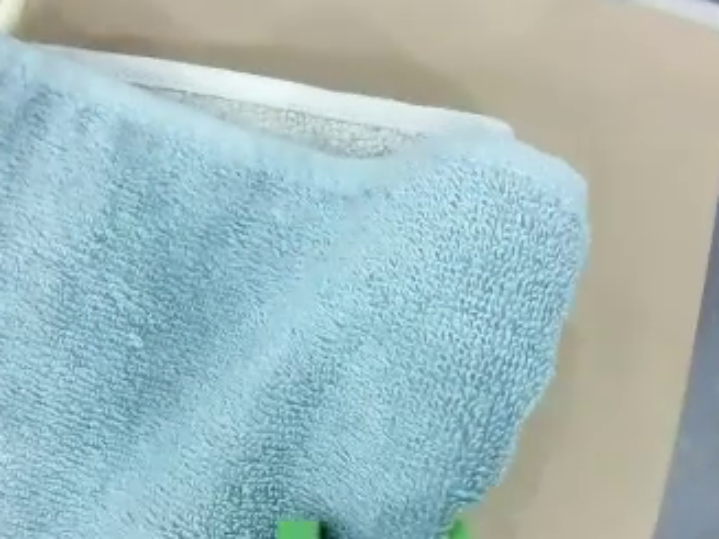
Estimate how far from the lens the spot at pixel (700, 34) is. Answer: around 8.3 in
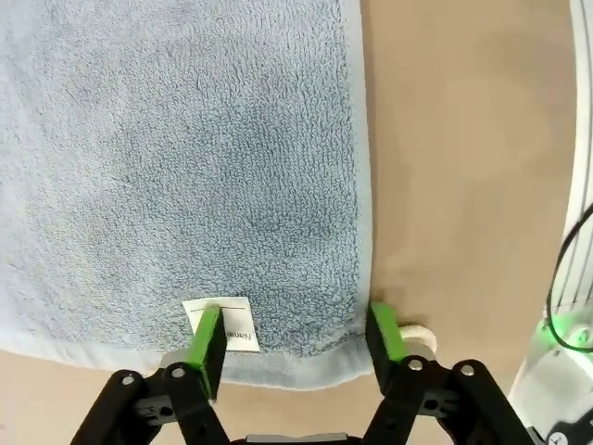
Estimate how far from the lens the spot at pixel (26, 80) is. Answer: around 4.3 in
